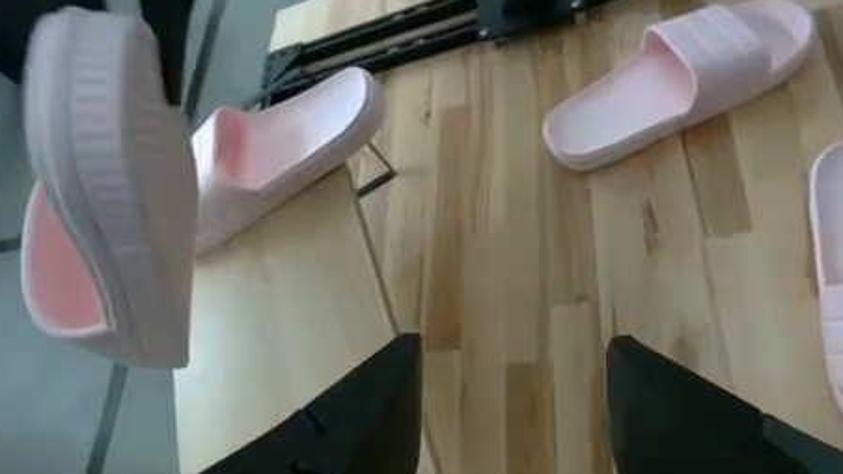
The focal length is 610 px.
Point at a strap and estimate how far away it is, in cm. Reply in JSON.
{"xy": [707, 34], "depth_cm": 52.7}
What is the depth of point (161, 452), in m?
1.773
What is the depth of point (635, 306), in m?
0.517
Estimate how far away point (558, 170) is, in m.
0.605
